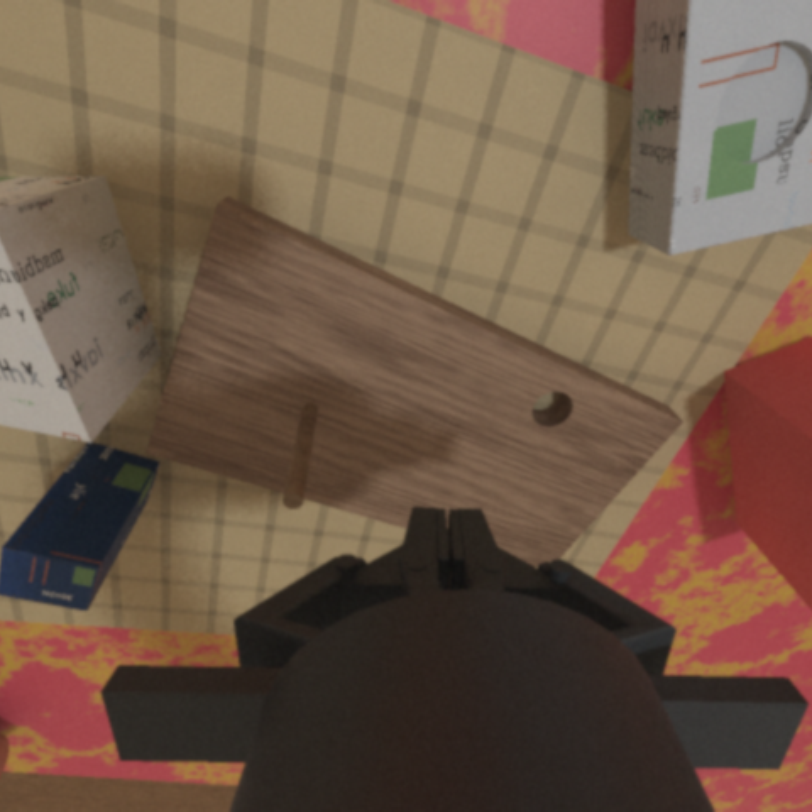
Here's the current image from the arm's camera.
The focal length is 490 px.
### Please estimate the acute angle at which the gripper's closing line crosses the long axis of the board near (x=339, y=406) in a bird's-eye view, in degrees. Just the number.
25

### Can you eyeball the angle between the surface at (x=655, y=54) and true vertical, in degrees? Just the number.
0

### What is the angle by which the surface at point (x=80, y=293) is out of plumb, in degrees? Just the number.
0

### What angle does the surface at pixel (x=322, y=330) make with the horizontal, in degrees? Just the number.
0

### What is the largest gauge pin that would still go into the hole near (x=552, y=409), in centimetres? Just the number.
2

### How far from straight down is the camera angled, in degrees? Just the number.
32

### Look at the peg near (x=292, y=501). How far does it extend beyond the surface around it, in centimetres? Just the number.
5

